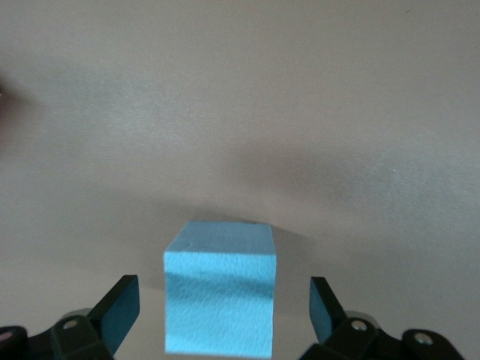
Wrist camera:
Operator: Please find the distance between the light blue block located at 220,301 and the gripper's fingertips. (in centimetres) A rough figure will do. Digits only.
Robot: 1
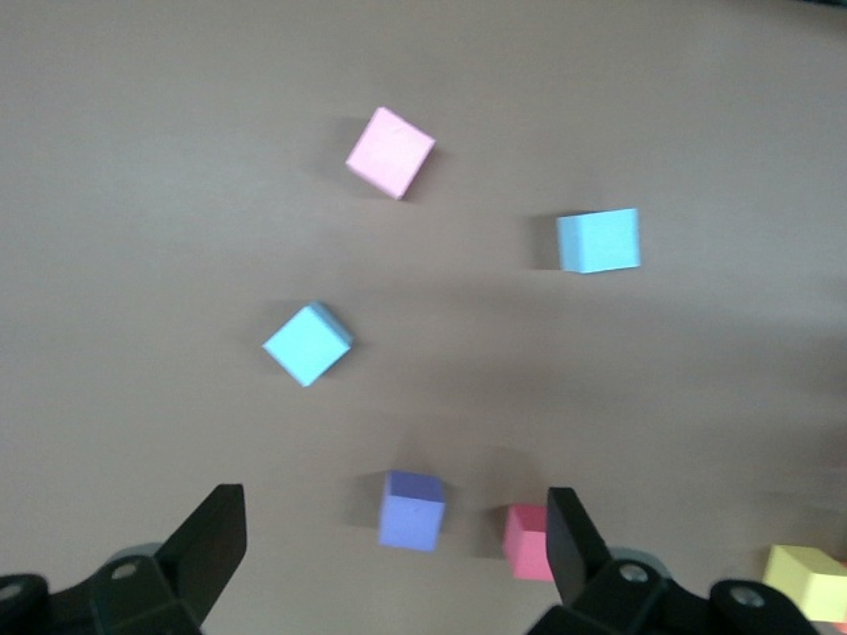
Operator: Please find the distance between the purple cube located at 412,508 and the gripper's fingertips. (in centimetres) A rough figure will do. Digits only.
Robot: 41
